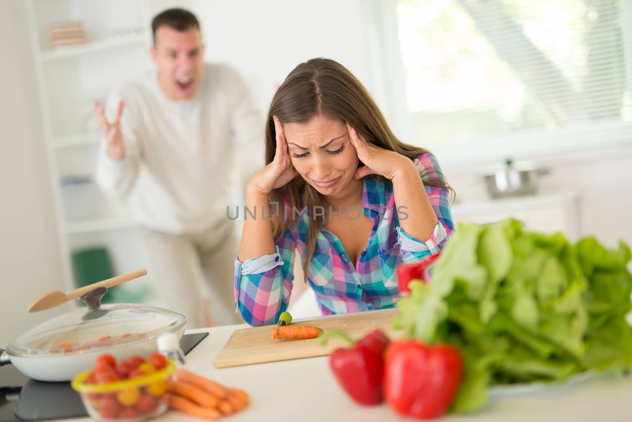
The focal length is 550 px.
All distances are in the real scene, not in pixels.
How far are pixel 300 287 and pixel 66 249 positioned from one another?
221 cm

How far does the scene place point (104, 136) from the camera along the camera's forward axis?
258 centimetres

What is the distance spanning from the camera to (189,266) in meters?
2.92

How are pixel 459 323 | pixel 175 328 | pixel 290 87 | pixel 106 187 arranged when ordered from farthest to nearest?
pixel 106 187, pixel 290 87, pixel 175 328, pixel 459 323

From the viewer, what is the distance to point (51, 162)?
3.69 metres

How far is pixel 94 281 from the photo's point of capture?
3.79 metres

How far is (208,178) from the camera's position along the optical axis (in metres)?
2.98

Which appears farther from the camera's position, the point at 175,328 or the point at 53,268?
the point at 53,268

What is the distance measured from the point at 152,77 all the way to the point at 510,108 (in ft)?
7.09

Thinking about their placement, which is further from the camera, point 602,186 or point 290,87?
point 602,186

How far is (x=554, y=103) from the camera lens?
11.2ft

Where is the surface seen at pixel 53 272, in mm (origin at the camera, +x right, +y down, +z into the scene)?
(-1796, 420, 3791)

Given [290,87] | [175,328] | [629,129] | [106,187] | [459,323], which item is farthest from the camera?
[629,129]

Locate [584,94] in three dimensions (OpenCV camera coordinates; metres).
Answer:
(1.63, -0.70, 3.36)

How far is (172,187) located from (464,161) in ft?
5.93

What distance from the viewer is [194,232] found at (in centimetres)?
294

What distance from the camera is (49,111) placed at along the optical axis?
12.1 ft

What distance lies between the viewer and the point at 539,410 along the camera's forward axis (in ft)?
2.40

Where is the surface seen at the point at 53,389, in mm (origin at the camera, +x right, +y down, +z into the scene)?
(-495, 337, 1046)

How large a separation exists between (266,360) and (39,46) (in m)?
3.35

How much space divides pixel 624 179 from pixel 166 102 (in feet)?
8.58

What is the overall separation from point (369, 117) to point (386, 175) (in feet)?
0.55
